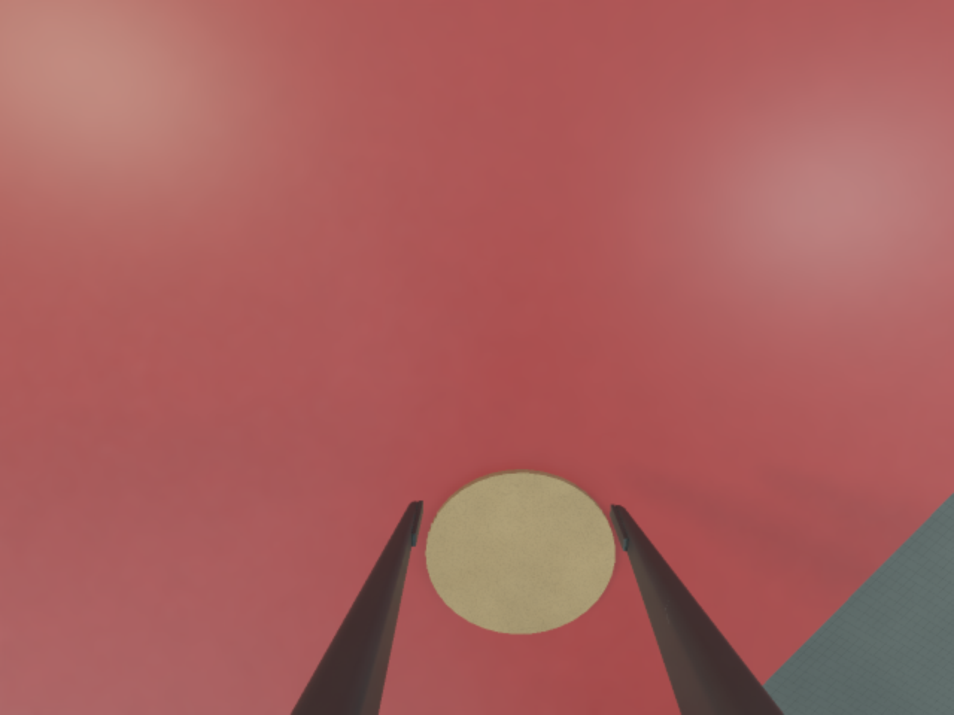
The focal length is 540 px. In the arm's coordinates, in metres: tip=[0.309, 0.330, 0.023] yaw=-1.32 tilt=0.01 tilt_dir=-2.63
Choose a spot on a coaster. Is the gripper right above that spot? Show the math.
Coaster: pixel (520, 551)
Where the gripper would land: (506, 397)
Gap right in the picture ≈ 0.009 m
Gap up in the picture ≈ -0.088 m
Picture right, in the arm's axes = (cos(yaw), sin(yaw)) = (cos(-1.32), sin(-1.32)) = (0.248, -0.969)
Picture up, in the arm's axes = (-sin(yaw), cos(yaw)) = (0.969, 0.248)
Move = gap right * picture right + gap up * picture up = 0.009 * (0.248, -0.969) + (-0.088) * (0.969, 0.248) = (-0.083, -0.031) m
New position = tip + move = (0.309, 0.330) + (-0.083, -0.031) = (0.226, 0.299) m
Length of the move = sqrt((-0.083)^2 + (-0.031)^2) = 0.089 m
Lined up (within 0.02 m)? 0.089 >= 0.02, so no
